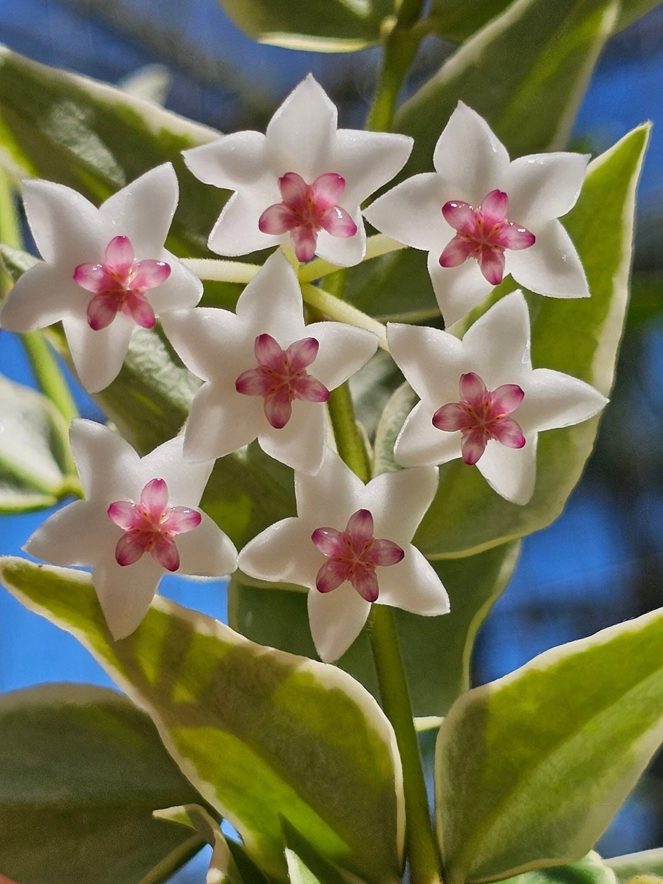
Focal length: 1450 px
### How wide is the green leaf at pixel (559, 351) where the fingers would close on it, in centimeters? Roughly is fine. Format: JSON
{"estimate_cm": 1}

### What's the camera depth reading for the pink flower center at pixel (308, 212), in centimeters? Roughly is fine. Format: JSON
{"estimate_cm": 9}

